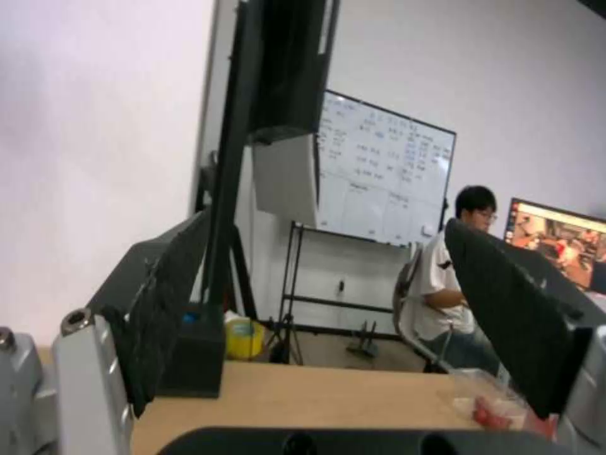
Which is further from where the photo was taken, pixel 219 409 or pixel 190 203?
pixel 190 203

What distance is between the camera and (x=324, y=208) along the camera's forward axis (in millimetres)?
2857

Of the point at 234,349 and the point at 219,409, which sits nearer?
the point at 219,409

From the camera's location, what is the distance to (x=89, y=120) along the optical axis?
22.03 inches

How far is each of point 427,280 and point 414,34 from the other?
6.428 feet

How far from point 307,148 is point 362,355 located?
1967mm

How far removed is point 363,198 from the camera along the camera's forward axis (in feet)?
9.80

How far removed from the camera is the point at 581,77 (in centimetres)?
364.6

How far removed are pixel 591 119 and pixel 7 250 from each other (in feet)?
17.47

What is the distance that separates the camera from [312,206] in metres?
1.74

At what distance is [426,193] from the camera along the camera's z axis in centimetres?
317.4

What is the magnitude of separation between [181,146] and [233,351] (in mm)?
530

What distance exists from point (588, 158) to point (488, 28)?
1.97m

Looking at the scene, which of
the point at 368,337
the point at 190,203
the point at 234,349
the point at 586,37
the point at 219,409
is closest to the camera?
the point at 219,409

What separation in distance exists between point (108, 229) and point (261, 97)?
433mm

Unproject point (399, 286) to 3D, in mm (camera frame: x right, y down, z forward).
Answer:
(756, 347, 2371)

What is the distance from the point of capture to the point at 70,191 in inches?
22.13

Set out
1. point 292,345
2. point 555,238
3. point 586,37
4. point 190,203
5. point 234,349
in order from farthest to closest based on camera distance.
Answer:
1. point 586,37
2. point 292,345
3. point 555,238
4. point 234,349
5. point 190,203

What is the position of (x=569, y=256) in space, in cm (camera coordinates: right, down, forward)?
(118.6, 10.2, 134.9)

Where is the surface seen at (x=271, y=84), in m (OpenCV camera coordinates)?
(-0.076, -0.265, 0.757)

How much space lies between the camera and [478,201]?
2073 millimetres

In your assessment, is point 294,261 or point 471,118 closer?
point 294,261

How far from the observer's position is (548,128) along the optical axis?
11.783 ft
